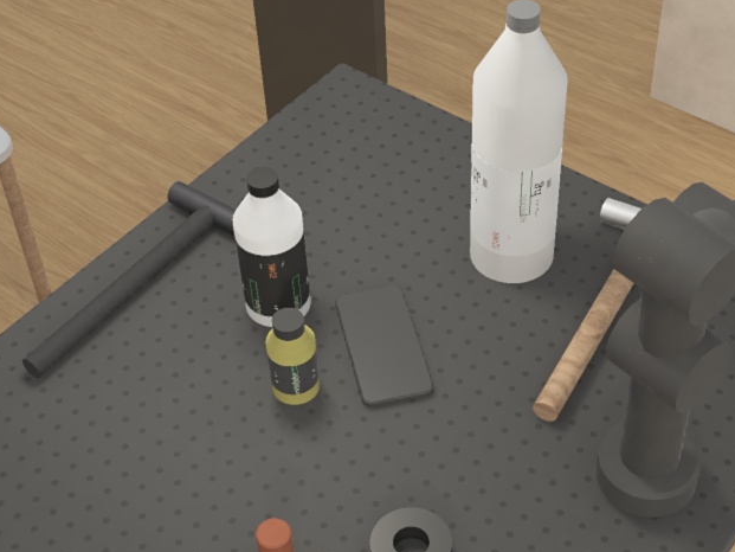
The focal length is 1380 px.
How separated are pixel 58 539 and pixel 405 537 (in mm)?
311

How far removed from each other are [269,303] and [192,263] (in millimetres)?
134

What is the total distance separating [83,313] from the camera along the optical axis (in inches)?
54.71

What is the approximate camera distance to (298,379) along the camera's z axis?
1.304 meters

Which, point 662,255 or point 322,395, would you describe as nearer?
point 662,255

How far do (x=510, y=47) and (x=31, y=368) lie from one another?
1.838 ft

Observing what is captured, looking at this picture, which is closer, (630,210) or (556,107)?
(556,107)

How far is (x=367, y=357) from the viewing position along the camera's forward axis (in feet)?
4.452

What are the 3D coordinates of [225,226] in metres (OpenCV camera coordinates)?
(-0.153, -0.053, 1.481)

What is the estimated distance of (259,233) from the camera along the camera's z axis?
1.311m

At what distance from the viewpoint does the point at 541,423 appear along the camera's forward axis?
4.273 feet

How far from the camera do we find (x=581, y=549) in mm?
1206

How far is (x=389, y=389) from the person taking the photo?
1.328 metres

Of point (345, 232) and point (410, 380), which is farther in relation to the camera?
point (345, 232)

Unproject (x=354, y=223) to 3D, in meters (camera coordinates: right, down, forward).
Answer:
(-0.014, -0.057, 1.500)

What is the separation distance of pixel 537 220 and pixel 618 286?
4.18 inches

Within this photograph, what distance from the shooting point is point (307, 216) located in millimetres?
1511
